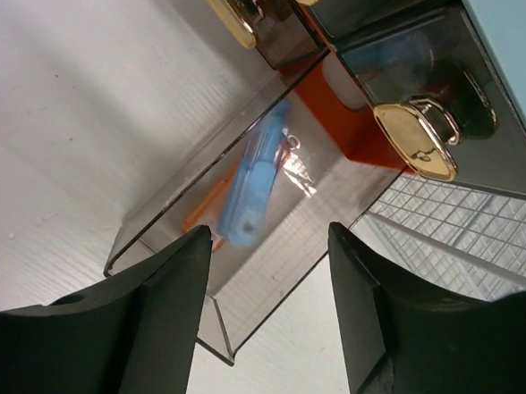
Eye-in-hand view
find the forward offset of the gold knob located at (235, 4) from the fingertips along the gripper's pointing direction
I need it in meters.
Close to 0.088 m.

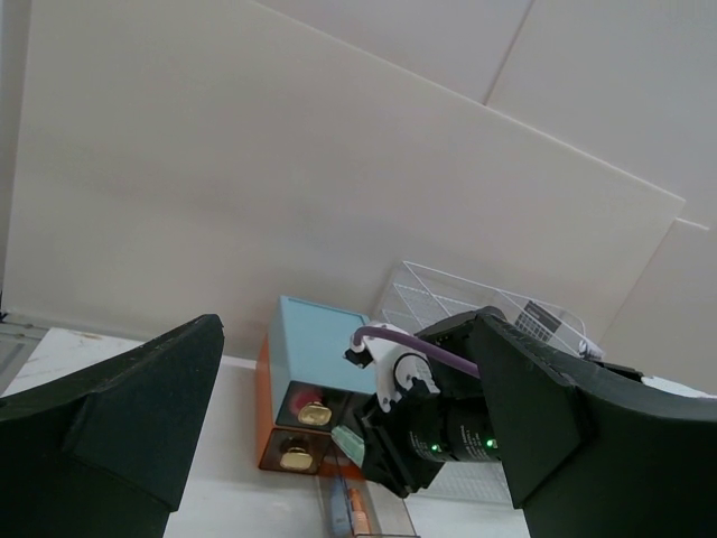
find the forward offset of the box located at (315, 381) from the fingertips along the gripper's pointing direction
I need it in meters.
Close to 0.155 m.

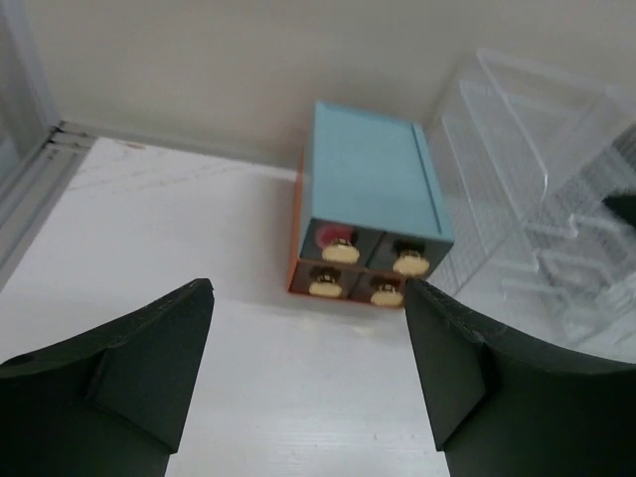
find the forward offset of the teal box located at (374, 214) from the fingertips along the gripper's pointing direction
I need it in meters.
Close to 0.208 m.

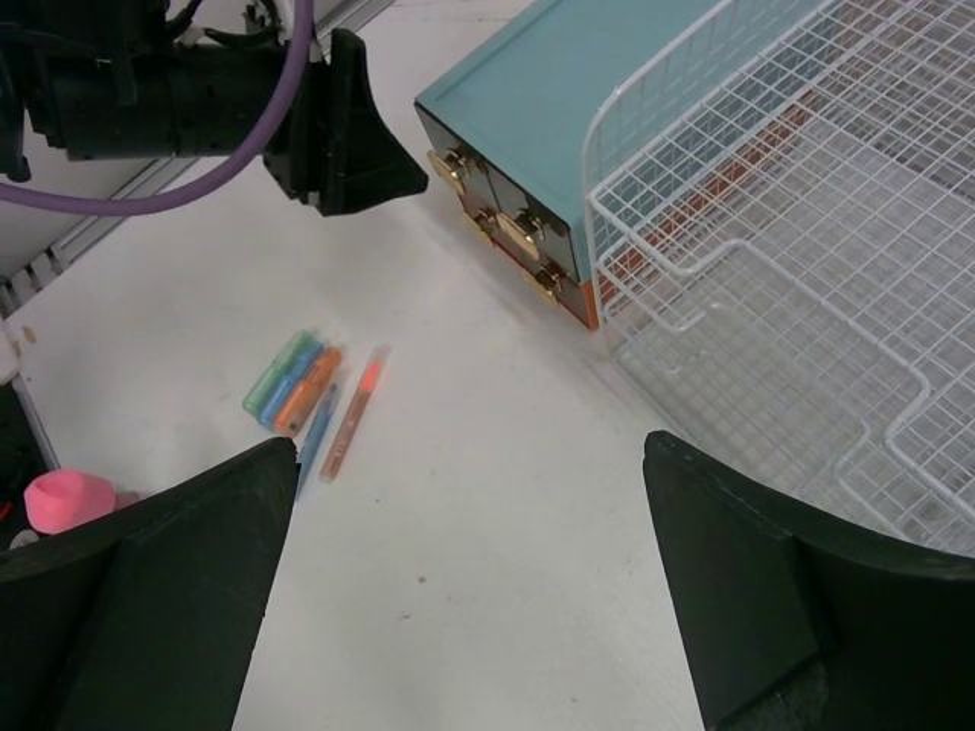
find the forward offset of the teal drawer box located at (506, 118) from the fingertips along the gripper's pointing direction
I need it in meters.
Close to 0.292 m.

